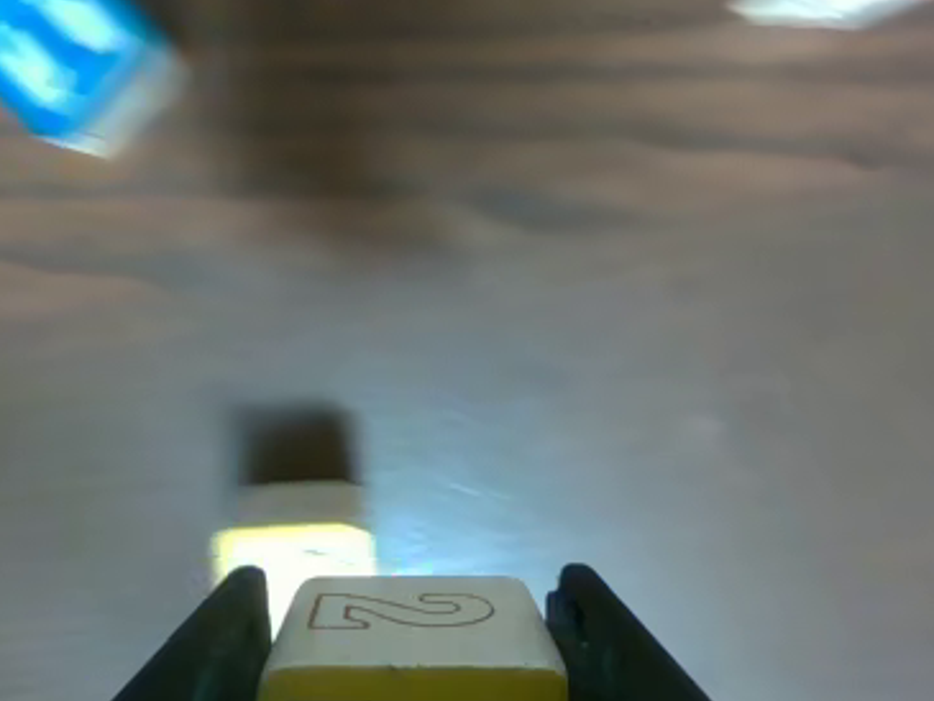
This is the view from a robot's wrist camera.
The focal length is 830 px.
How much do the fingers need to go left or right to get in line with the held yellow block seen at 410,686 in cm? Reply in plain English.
Estimate: 0.2 centimetres to the right.

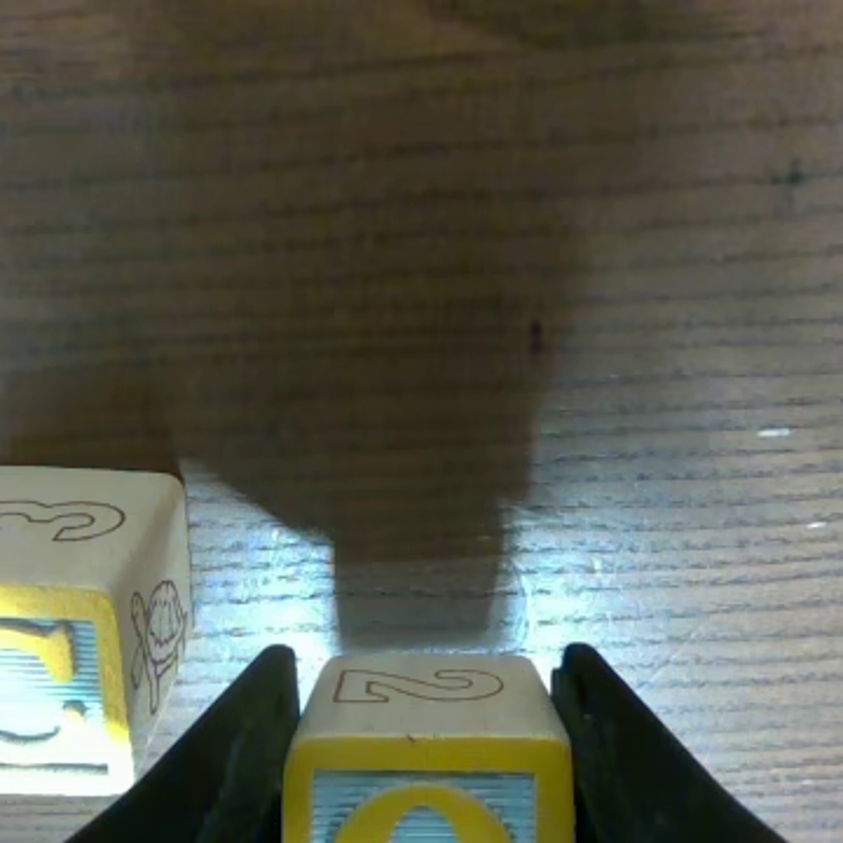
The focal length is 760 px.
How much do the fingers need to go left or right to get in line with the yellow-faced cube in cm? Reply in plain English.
Estimate: 0.2 centimetres to the right.

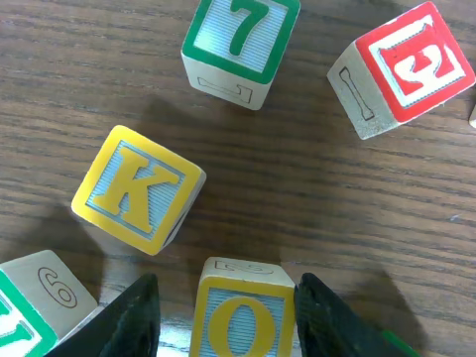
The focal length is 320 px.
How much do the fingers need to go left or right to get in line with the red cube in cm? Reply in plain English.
Estimate: 5.7 centimetres to the right.

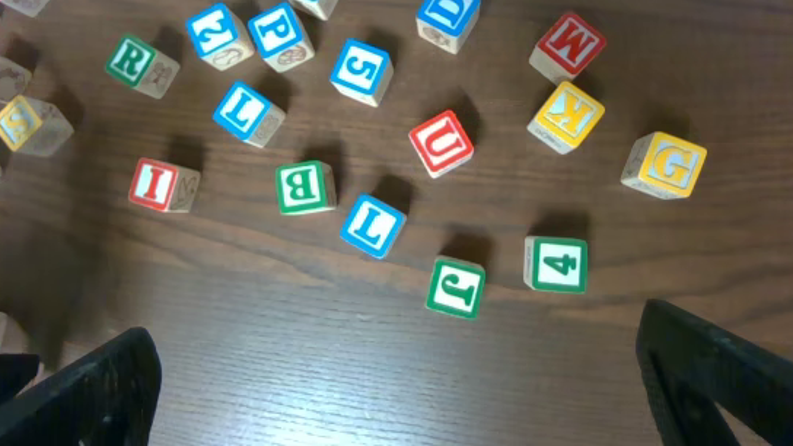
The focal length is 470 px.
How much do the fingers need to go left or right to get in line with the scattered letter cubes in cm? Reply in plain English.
Estimate: 3.4 centimetres to the right.

